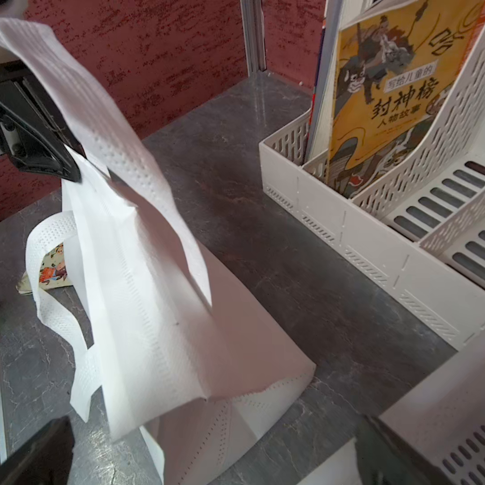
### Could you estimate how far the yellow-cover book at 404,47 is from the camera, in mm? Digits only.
286

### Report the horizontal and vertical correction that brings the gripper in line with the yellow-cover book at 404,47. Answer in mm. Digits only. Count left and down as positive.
-183, -131

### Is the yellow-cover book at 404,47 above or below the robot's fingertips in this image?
above

